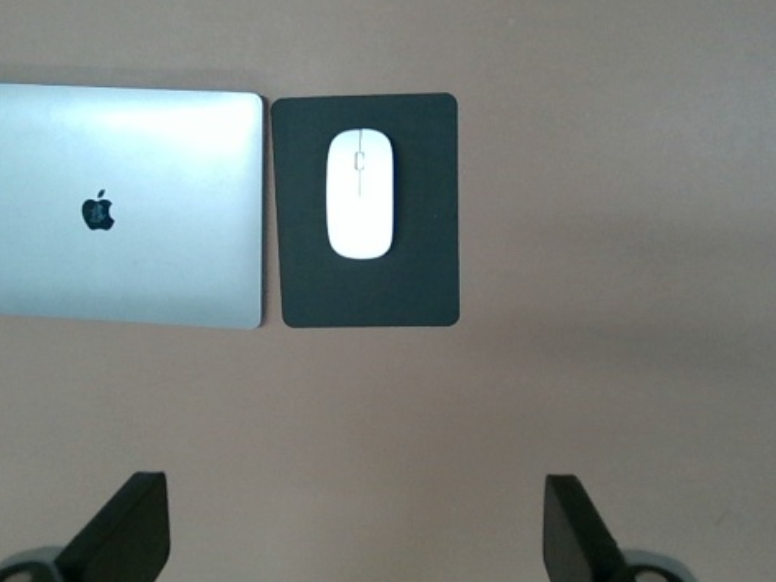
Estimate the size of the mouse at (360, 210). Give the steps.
Real span ≈ 11.4 cm
Edges: (360, 129), (360, 259)
Apparent span = 259 - 129 = 130 px
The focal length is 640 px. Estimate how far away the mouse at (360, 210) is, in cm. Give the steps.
Depth = focal length × real span / apparent span = 640 × 11.4 / 130 = 56.1 cm
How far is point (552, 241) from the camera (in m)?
0.57
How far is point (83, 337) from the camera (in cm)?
60.6
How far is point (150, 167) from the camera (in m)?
0.57
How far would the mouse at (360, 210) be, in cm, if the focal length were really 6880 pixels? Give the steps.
Depth = focal length × real span / apparent span = 6880 × 11.4 / 130 = 603.3 cm
